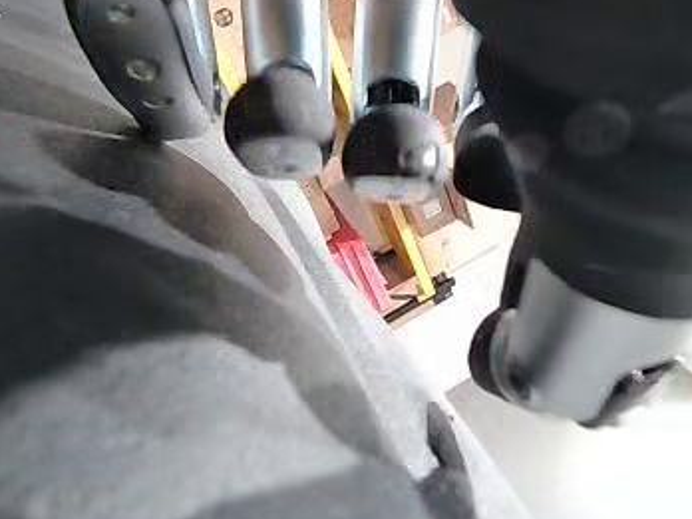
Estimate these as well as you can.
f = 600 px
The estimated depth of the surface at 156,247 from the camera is 10 centimetres.
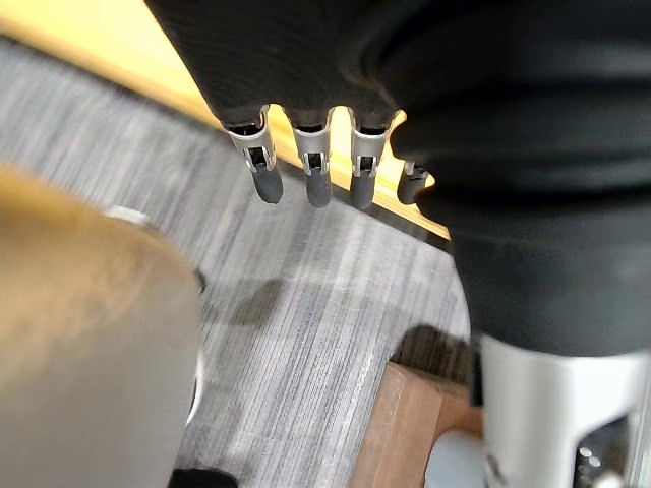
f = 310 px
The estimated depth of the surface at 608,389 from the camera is 5 centimetres.
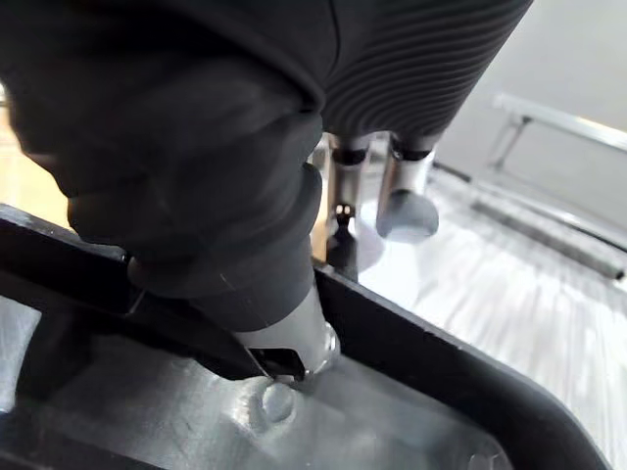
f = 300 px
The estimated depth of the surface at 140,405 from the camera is 12 centimetres.
